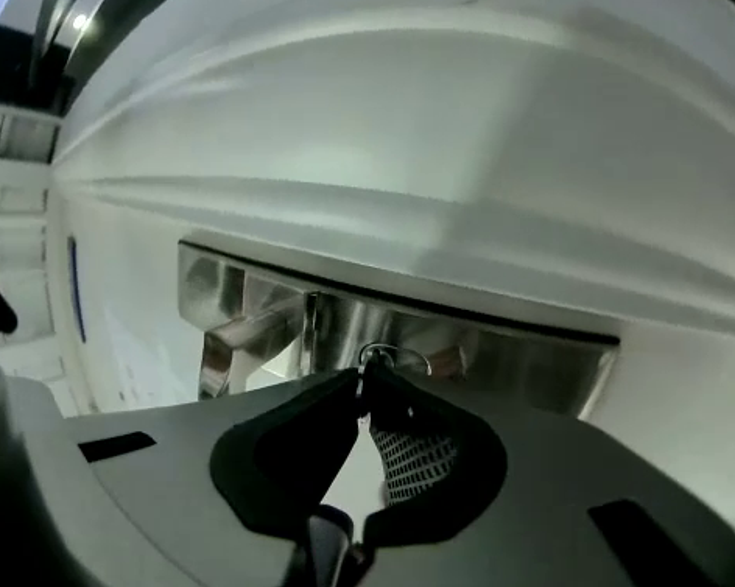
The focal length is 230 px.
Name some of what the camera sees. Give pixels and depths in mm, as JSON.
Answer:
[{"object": "key", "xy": [391, 358], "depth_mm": 125}]

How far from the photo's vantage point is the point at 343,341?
0.132m

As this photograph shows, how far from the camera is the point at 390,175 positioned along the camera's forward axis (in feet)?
0.265

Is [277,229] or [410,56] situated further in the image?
[277,229]

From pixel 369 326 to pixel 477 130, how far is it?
0.332 ft

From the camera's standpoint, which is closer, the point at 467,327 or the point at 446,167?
the point at 446,167

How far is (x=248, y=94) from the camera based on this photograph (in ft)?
0.255

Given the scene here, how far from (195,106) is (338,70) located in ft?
0.303

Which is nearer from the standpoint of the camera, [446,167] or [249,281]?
[446,167]

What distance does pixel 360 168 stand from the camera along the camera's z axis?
0.083 m

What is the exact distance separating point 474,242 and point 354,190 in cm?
5.1

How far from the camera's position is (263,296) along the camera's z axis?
14.2 cm

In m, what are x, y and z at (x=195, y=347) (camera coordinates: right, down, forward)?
(-0.163, 0.058, 0.196)

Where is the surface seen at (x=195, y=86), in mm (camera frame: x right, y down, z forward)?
(-97, -112, 81)

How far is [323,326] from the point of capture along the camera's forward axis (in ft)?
0.438

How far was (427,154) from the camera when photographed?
0.241ft

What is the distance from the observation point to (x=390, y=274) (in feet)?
0.412

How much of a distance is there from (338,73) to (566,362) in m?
0.168
